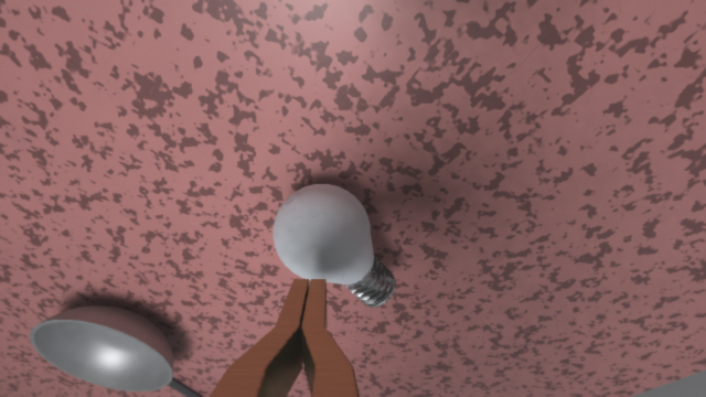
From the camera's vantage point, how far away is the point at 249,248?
0.793ft

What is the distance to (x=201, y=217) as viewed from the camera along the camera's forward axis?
0.23 metres

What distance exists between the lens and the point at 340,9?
5.83 inches

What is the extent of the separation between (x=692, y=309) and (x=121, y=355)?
470 millimetres

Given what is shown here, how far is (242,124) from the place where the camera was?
184 millimetres

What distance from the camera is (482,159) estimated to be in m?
0.19

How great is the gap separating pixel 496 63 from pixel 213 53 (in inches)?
5.15

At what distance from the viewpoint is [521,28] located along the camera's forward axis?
0.15 m

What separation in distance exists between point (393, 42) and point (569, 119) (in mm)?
94

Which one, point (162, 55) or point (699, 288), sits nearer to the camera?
point (162, 55)

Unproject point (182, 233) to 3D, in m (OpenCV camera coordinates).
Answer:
(-0.116, 0.024, 0.238)

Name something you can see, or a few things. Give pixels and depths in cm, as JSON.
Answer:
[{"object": "bulb", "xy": [331, 243], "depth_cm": 16.5}, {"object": "bowl", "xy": [106, 347], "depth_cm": 32.5}, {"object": "pencil", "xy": [183, 388], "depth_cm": 37.2}]

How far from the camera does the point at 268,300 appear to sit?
0.28m

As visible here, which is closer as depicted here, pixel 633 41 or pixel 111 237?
pixel 633 41

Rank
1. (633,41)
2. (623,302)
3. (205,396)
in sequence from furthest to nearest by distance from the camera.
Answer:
1. (205,396)
2. (623,302)
3. (633,41)

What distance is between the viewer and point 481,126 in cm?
17.5

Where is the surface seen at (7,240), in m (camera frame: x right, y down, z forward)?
(-0.255, 0.031, 0.257)

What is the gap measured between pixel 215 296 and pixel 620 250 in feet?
0.94
